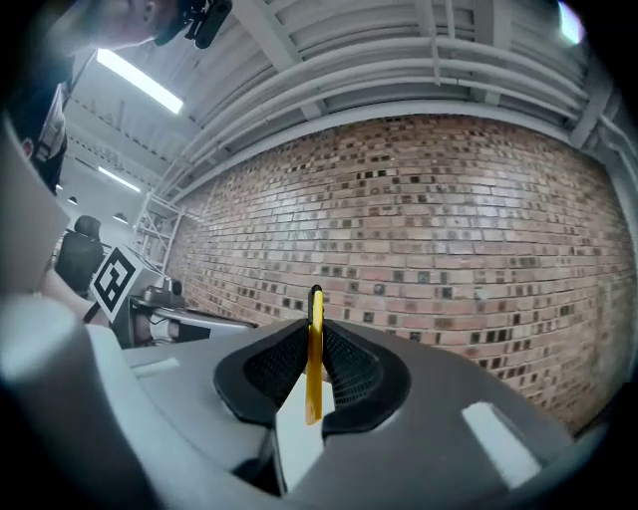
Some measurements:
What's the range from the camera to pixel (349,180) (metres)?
0.813
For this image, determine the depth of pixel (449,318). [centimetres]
44.3
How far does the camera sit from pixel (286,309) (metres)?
0.735
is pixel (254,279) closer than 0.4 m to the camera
no
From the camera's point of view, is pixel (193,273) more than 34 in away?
yes
